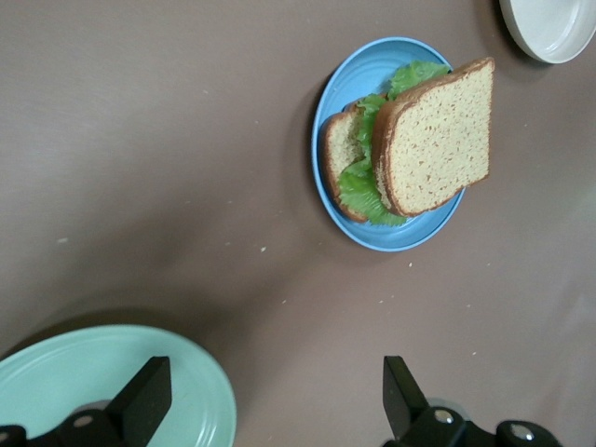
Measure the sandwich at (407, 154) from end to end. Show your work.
Physical span ≈ 13.9 cm
Edges: (407, 65), (407, 217)
Span in the image = 217 - 65 = 152 px
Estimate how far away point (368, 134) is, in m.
0.294
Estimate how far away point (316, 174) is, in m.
0.305
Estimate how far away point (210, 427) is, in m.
0.306
